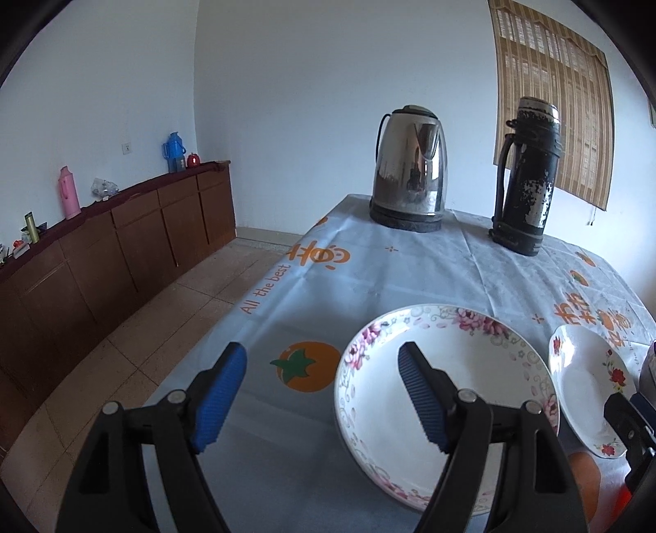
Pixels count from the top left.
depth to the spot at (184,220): 173.2 centimetres.
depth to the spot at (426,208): 44.3 centimetres.
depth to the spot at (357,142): 157.4 centimetres.
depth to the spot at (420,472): 11.3 centimetres.
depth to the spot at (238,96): 164.4 centimetres.
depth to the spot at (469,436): 5.3 centimetres.
